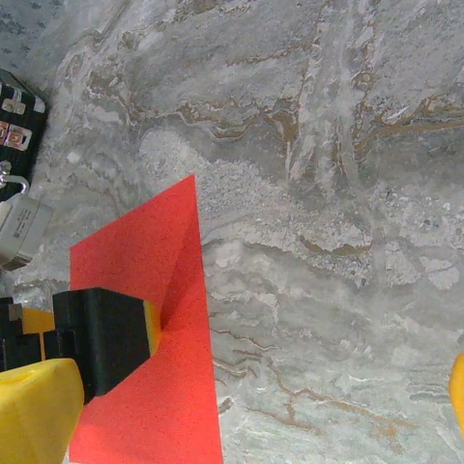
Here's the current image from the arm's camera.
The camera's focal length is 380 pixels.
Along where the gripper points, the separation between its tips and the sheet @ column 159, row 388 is 121 mm.
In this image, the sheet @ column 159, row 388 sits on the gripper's left.
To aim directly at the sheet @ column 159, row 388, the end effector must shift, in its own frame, down.
